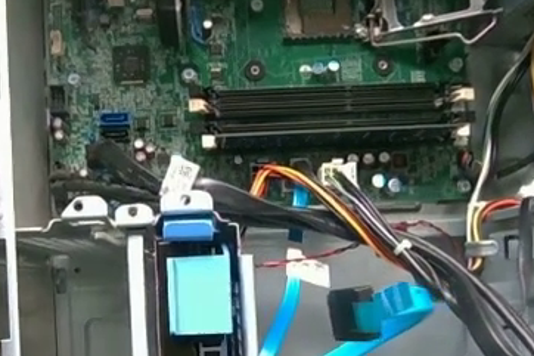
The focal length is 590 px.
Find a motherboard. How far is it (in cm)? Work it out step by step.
Pixel: (213, 28)
Edges: (47, 55), (465, 55)
Apparent size = 465 - 47 = 418 px
Physical size ≈ 24.3 cm
Depth = focal length · physical size / apparent size = 590 · 24.3 / 418 = 34.3 cm
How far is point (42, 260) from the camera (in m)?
0.317
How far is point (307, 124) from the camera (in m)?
0.330
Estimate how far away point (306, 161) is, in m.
0.311
